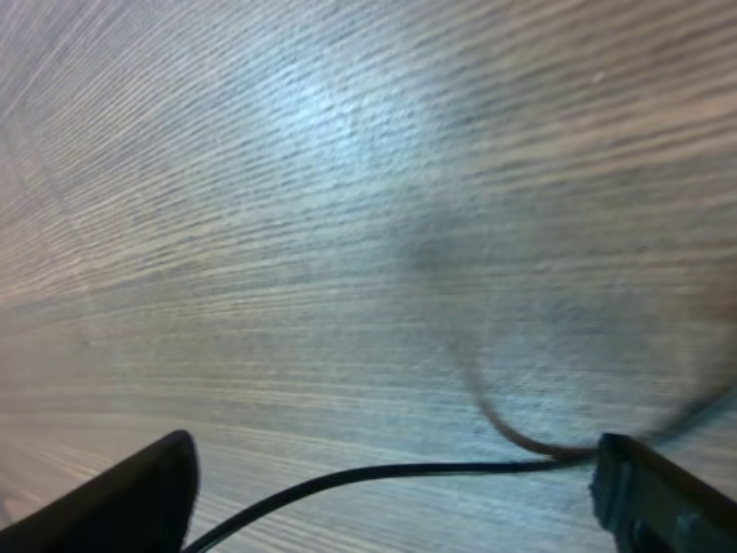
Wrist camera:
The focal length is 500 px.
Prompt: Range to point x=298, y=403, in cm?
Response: Around 20.3 centimetres

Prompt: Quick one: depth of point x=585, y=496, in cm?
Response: Around 13.6 centimetres

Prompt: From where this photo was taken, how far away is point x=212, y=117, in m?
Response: Around 0.182 metres

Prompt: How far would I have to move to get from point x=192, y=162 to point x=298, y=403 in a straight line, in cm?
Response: Around 10.3 centimetres

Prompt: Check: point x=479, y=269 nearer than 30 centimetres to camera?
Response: Yep

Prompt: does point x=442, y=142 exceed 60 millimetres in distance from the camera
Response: Yep

